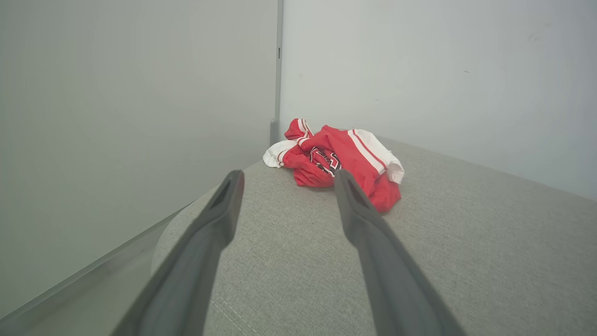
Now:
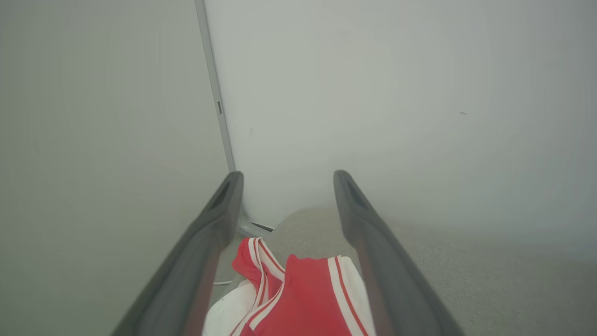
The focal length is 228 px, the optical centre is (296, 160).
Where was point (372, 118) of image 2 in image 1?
[398, 71]
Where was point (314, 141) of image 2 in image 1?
[348, 87]
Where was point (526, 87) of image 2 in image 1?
[516, 56]
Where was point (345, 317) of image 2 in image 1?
[356, 143]
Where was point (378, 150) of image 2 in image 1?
[398, 98]
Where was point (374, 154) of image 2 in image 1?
[394, 101]
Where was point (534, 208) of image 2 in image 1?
[510, 156]
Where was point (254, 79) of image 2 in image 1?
[311, 31]
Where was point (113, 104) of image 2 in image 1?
[215, 25]
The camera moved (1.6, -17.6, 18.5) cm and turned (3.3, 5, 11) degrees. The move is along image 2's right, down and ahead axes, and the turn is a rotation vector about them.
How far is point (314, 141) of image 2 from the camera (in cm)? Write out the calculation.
Same point in image 1: (348, 87)
Lens distortion: small
Without the rotation = (348, 87) rotated by (-3.3, -5, -11) degrees = (314, 96)
Disparity in y = 96 - 141 = -45 px
Pixels from centre = 96 - 160 = -64 px
Depth = (focal length × move down - pixels from centre × move ahead) / disparity = (228 × (-17.6) - (-64) × 18.5) / (-45) = (-4012.8 - (-1184)) / (-45) = -2828.8 / (-45) = 62.9 cm
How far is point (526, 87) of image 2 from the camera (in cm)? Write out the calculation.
Same point in image 1: (516, 56)
Lens distortion: too large to triangulate
Depth by eye ≈ 37.4 cm
